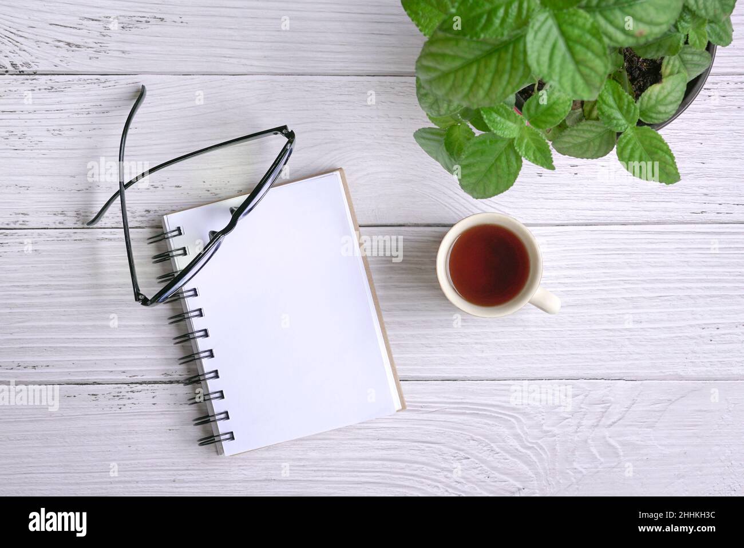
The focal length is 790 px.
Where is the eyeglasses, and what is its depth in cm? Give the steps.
Pixel: (213, 235)
Opposite edges: (129, 263), (285, 126)
Span in pixels = √((285 - 129)² + (263 - 126)²) = 208 px
Physical span ≈ 12.5 cm
Distance = focal length × physical span / span in pixels = 790 × 12.5 / 208 = 47.5 cm
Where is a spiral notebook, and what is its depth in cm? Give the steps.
Pixel: (283, 317)
Opposite edges: (270, 190), (297, 436)
Span in pixels = √((297 - 270)² + (436 - 190)²) = 247 px
Physical span ≈ 15.4 cm
Distance = focal length × physical span / span in pixels = 790 × 15.4 / 247 = 49.3 cm
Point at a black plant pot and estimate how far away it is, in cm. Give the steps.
Pixel: (685, 101)
Opposite edges: (520, 111), (704, 83)
Span in pixels = √((704 - 520)² + (111 - 83)²) = 186 px
Physical span ≈ 10.2 cm
Distance = focal length × physical span / span in pixels = 790 × 10.2 / 186 = 43.3 cm
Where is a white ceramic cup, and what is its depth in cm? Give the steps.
Pixel: (532, 278)
Opposite edges: (444, 238), (558, 307)
Span in pixels = √((558 - 444)² + (307 - 238)²) = 133 px
Physical span ≈ 7.9 cm
Distance = focal length × physical span / span in pixels = 790 × 7.9 / 133 = 46.9 cm
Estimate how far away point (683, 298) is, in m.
0.502
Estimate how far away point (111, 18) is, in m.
0.497
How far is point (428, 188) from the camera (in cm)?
49.7
